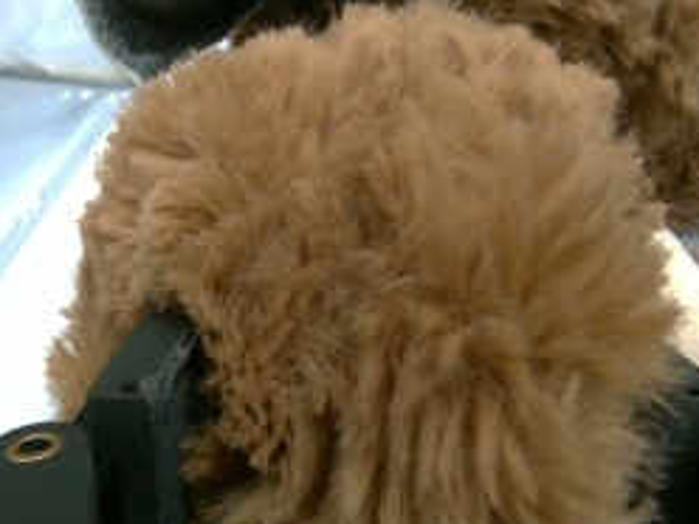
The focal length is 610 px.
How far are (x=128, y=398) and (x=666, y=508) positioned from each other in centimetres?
6.7

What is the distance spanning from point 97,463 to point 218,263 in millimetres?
29

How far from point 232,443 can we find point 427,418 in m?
0.026

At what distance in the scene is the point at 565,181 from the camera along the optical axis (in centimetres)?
8.0

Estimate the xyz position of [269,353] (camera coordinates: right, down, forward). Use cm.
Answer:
(-1.0, 1.2, 7.9)

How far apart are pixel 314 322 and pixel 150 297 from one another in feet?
0.092

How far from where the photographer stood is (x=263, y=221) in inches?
3.24

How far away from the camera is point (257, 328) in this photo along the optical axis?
8.0cm

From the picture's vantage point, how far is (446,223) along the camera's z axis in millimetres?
75

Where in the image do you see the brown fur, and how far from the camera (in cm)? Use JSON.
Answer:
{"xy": [390, 302], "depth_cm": 7.4}

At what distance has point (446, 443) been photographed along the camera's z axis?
0.225ft

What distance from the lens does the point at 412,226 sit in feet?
0.248

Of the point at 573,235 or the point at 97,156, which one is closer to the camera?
the point at 573,235

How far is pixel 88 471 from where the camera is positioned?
0.061 meters

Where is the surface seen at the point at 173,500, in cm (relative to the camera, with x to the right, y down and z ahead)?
(-2.2, 3.0, 7.5)

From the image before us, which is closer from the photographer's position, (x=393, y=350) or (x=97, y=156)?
(x=393, y=350)

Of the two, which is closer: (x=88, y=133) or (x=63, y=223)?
(x=63, y=223)

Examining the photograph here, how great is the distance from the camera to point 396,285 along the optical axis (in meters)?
0.075
